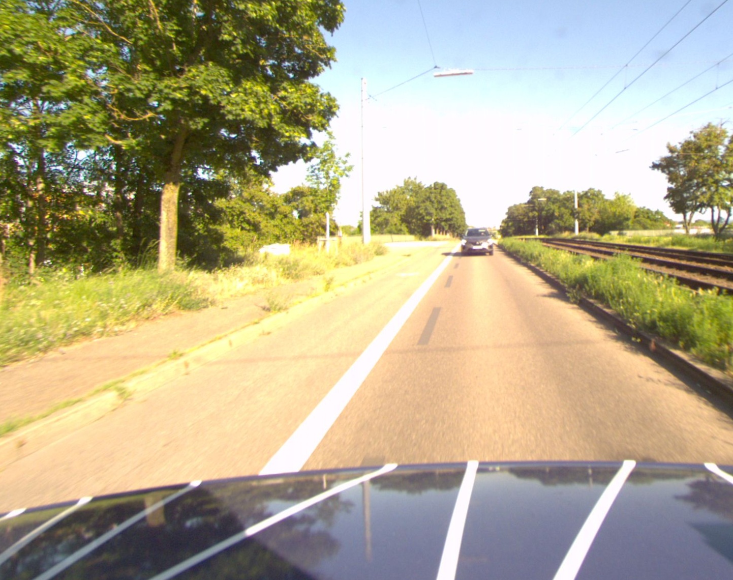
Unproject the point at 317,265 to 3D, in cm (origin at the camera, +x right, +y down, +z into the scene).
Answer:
(-148, -86, 1642)

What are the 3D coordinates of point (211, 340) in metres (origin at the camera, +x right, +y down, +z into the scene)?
(-2.23, 0.71, 7.94)

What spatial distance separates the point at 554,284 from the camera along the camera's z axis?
11260 millimetres

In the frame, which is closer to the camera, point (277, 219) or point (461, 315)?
point (461, 315)

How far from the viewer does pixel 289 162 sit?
11.3 metres

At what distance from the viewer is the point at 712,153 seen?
27655 millimetres

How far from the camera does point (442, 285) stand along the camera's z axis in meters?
13.3

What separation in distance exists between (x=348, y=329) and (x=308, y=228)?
27.5m

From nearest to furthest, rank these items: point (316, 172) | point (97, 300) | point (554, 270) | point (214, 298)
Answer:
point (97, 300) < point (214, 298) < point (554, 270) < point (316, 172)

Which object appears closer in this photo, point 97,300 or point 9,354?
point 9,354

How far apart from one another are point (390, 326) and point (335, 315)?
1821 mm

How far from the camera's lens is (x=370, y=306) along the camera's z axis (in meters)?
10.7

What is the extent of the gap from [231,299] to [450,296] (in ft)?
16.3

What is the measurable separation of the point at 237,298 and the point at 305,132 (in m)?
3.99

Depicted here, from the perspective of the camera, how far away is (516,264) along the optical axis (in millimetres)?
19310

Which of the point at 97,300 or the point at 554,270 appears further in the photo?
the point at 554,270

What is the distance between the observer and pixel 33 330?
742cm

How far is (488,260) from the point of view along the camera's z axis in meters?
22.7

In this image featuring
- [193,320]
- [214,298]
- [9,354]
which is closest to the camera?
[9,354]

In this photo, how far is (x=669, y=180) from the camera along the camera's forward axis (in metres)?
33.1

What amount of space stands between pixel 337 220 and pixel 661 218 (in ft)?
190

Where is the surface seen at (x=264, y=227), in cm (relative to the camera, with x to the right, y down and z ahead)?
(-559, -374, 2874)

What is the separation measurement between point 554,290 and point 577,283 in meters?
2.20
